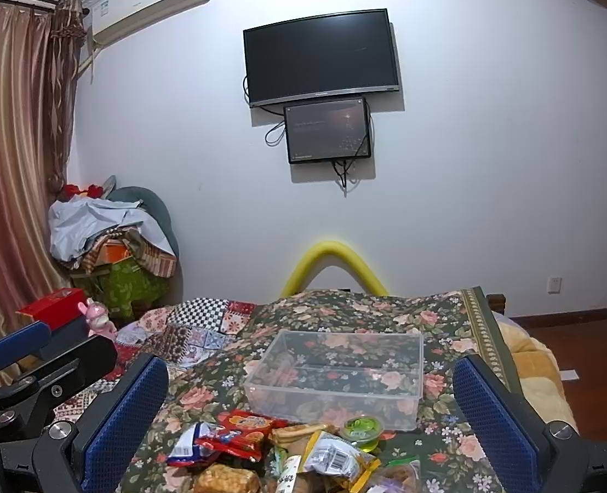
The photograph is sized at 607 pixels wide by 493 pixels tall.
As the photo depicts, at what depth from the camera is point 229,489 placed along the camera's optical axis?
31.0 centimetres

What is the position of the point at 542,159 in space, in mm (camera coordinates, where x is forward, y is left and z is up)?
(1347, -1185, 452)

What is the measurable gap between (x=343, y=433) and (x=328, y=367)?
0.666ft

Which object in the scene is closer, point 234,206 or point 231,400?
point 231,400

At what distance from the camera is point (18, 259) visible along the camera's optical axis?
1325 mm

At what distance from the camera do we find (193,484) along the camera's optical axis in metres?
0.350

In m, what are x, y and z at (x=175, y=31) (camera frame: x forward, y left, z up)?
(1.582, 0.743, 1.258)

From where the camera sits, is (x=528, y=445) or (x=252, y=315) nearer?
(x=528, y=445)

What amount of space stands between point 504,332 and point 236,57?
5.574 ft

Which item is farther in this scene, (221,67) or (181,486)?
(221,67)

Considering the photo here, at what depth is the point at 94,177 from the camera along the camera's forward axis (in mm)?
1930

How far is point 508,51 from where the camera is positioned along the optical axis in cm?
124.7

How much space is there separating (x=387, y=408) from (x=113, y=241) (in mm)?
1558

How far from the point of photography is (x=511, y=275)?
153.3cm

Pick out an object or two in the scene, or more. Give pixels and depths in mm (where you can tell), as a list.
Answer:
- red packet (240,430): 402 mm
- square orange cracker pack (227,485): 317 mm
- clear plastic box (339,378)
- green jelly cup (362,428): 385 mm

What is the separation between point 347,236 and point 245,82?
3.136 feet

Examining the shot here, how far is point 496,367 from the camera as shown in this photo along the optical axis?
0.484 m

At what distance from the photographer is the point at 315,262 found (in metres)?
1.726
